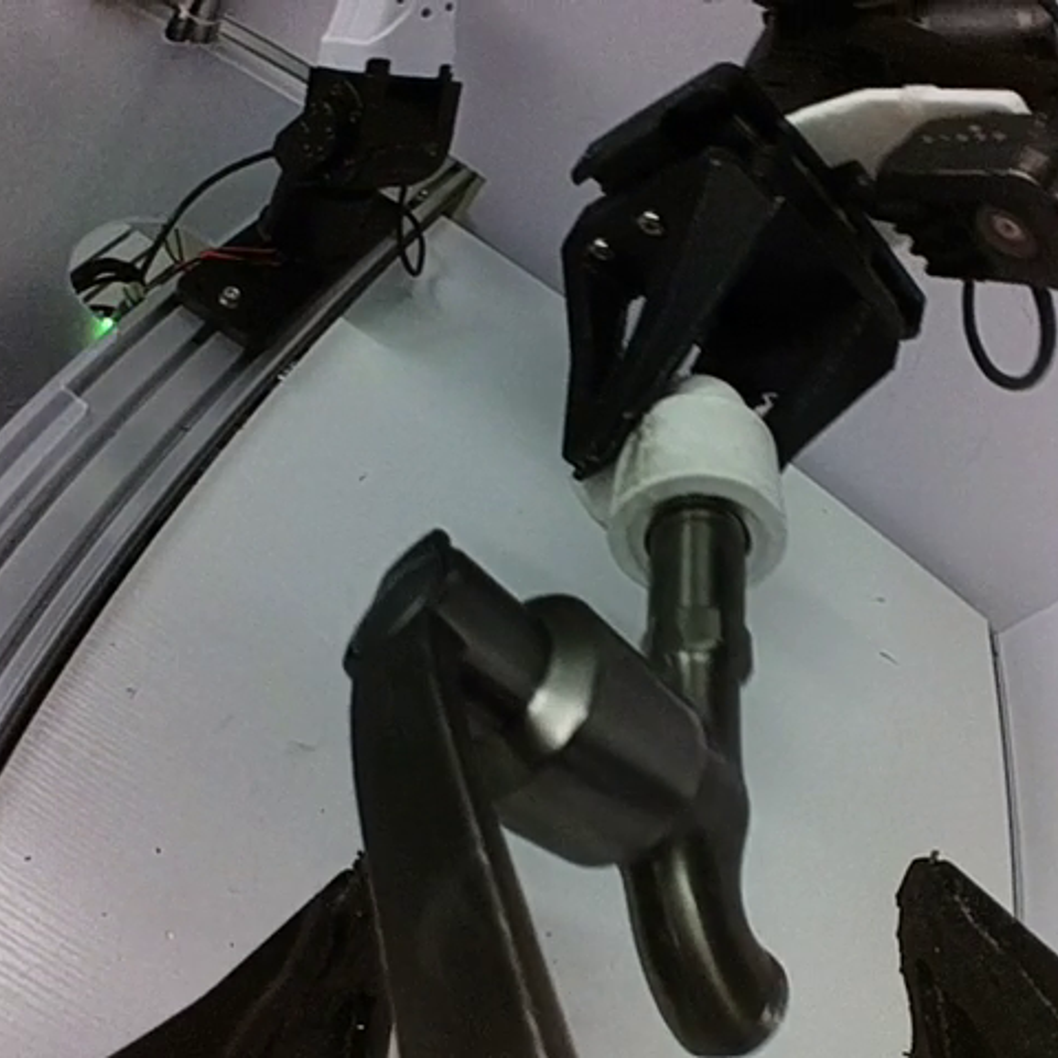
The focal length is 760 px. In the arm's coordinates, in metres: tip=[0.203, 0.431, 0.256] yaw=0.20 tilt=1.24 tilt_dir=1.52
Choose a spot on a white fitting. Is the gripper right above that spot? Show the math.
White fitting: pixel (706, 446)
Spot straight below the gripper: (660, 910)
Offset right in the picture: about 0.009 m
Offset up in the picture: about 0.090 m
Picture right, in the arm's axes = (cos(yaw), sin(yaw)) = (cos(0.20), sin(0.20)) = (0.980, 0.199)
Picture up, in the arm's axes = (-sin(yaw), cos(yaw)) = (-0.199, 0.980)
Move = offset right * picture right + offset up * picture up = 0.009 * (0.980, 0.199) + 0.090 * (-0.199, 0.980) = (-0.009, 0.090) m
New position = tip + move = (0.203, 0.431) + (-0.009, 0.090) = (0.194, 0.521) m
Length of the move = sqrt((-0.009)^2 + 0.090^2) = 0.090 m
Lined up (within 0.02 m)? 0.090 >= 0.02, so no
